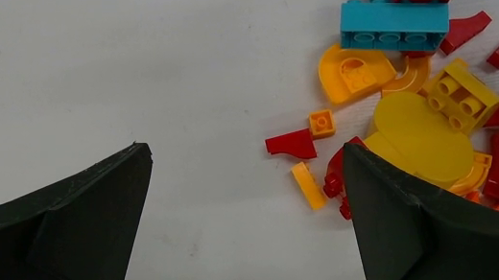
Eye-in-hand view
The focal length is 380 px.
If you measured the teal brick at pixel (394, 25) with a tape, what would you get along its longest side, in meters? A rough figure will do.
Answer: 0.06
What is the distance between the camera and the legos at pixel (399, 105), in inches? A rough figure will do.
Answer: 9
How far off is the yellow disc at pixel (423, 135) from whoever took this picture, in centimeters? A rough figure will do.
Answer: 22
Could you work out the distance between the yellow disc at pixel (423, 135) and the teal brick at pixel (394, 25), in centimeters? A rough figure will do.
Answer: 7
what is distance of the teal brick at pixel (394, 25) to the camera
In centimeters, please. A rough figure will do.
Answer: 23
